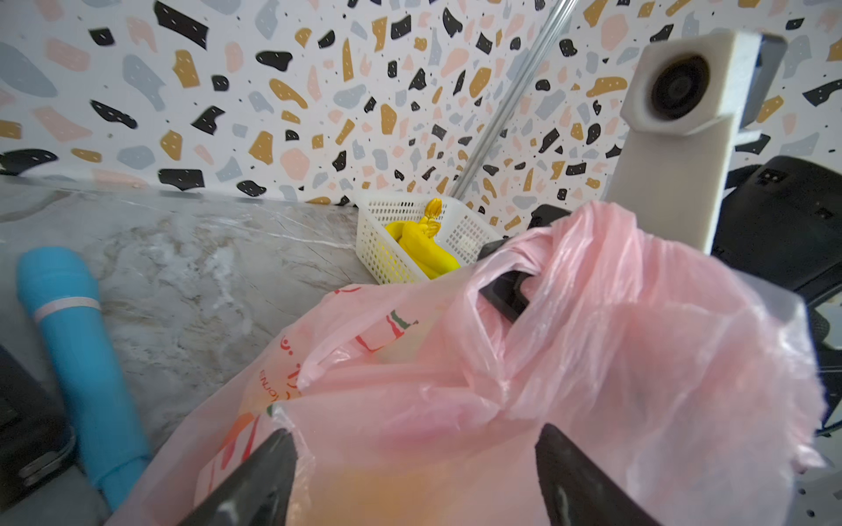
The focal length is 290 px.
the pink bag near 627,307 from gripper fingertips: 8 centimeters
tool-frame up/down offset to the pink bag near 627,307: 4 centimeters up
